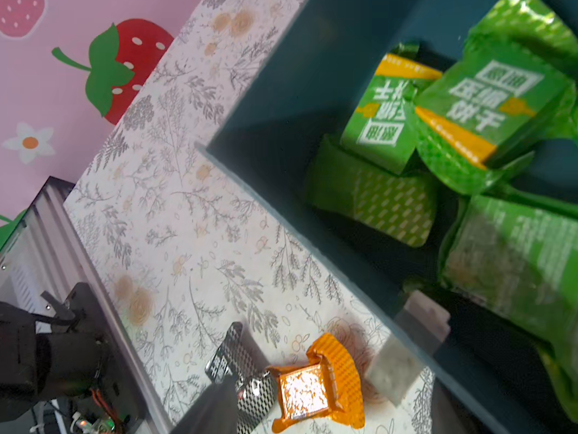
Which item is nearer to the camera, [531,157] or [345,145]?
[531,157]

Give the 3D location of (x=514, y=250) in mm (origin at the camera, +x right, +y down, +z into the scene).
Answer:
(69, 9, 105)

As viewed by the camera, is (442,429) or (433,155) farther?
(433,155)

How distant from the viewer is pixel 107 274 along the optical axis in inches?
19.81

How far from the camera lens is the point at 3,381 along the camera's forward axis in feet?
1.15

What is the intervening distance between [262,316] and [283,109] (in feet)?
0.83

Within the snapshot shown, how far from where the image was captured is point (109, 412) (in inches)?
16.44

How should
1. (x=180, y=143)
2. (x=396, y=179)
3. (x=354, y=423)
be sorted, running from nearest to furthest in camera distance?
(x=396, y=179)
(x=354, y=423)
(x=180, y=143)

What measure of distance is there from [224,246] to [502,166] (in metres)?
0.33

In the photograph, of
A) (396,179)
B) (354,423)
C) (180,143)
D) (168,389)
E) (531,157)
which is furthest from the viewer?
(180,143)

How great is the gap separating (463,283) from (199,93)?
45.6cm

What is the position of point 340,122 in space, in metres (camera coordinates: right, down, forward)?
(0.024, -0.041, 0.165)

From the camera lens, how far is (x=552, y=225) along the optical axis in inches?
3.88

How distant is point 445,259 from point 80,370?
42.9cm

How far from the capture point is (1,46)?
509 millimetres

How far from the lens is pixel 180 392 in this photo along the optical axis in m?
0.39

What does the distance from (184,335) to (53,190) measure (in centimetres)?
37.8

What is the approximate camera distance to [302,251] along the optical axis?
35.7 cm

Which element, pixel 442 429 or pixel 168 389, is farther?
pixel 168 389

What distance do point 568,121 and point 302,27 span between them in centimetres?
9.8

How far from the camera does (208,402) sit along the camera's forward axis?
0.09 m

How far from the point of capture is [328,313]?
327 mm

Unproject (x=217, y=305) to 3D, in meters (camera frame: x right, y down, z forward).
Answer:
(-0.071, 0.084, 0.395)
